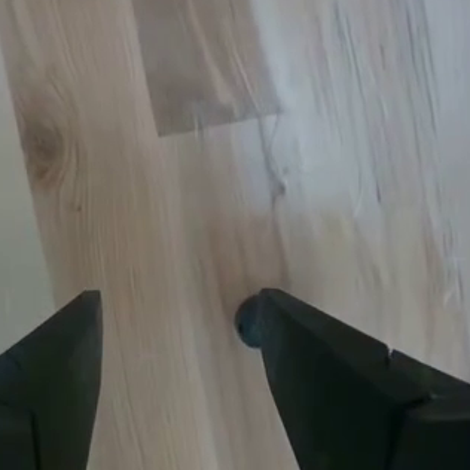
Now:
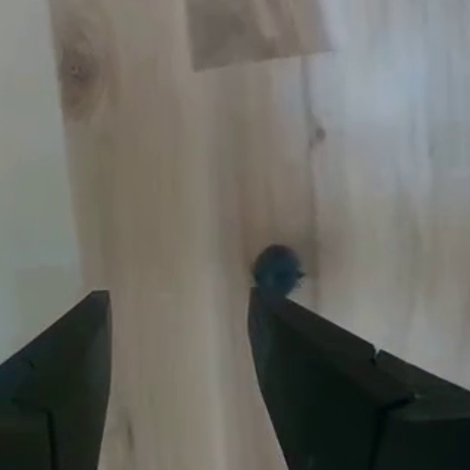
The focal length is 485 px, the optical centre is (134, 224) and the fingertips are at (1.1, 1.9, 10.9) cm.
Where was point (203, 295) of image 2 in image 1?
[187, 353]
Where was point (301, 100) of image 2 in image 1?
[261, 158]
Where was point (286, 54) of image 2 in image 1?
[243, 117]
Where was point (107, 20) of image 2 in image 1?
[68, 91]
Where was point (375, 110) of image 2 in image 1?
[327, 164]
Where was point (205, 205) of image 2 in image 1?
[182, 265]
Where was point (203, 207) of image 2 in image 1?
[179, 267]
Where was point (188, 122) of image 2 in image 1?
[157, 186]
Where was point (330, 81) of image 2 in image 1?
[285, 140]
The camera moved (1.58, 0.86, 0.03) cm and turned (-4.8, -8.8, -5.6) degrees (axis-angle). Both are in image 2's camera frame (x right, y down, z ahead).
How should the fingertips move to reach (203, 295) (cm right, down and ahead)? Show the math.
In image 1: (187, 353)
Lens distortion: small
Without the rotation = (187, 353) rotated by (4.8, 8.8, 5.6) degrees = (251, 321)
Disparity in x = 251 - 203 = 48 px
Pixels from centre = 251 - 134 = 117 px
Depth = (focal length × move right - pixels from centre × move ahead) / disparity = (485 × 1.58 - 117 × 0.03) / 48 = (766.3 - 3.51) / 48 = 762.79 / 48 = 15.9 cm
Right of the camera = (x - centre x) × depth / focal length = (203 - 134) × 15.9 / 485 = 2.3 cm
Down from the camera = (y - centre y) × depth / focal length = (295 - 224) × 15.9 / 485 = 2.3 cm
Offset = (right, down, depth) - fingertips = (2.3, 2.3, 15.9) - (1.1, 1.9, 10.9) = (1.2, 0.4, 5.0) cm
Is that point where the fingertips would close? no
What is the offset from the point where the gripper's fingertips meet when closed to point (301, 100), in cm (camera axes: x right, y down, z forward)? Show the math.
In image 1: (261, 158)
Lens distortion: small
Without the rotation = (261, 158) rotated by (4.8, 8.8, 5.6) degrees = (356, 129)
Disparity in x = 356 - 301 = 55 px
Pixels from centre = 356 - 134 = 222 px
Depth = (focal length × move right - pixels from centre × move ahead) / disparity = (485 × 1.58 - 222 × 0.03) / 55 = (766.3 - 6.66) / 55 = 759.64 / 55 = 13.8 cm
Right of the camera = (x - centre x) × depth / focal length = (301 - 134) × 13.8 / 485 = 4.8 cm
Down from the camera = (y - centre y) × depth / focal length = (100 - 224) × 13.8 / 485 = -3.5 cm
Offset = (right, down, depth) - fingertips = (4.8, -3.5, 13.8) - (1.1, 1.9, 10.9) = (3.7, -5.4, 2.9) cm
Is that point where the fingertips would close? no
